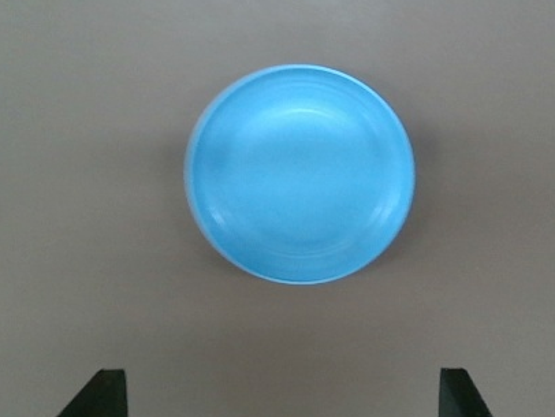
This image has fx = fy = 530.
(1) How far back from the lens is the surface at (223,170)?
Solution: I'd estimate 48.0 cm.
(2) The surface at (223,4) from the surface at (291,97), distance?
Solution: Approximately 9.8 cm.
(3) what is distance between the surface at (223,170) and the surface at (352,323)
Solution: They're about 19.8 cm apart.
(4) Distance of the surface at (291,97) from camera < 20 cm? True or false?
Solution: false
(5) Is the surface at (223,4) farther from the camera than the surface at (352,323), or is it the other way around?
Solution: It would be the surface at (352,323).
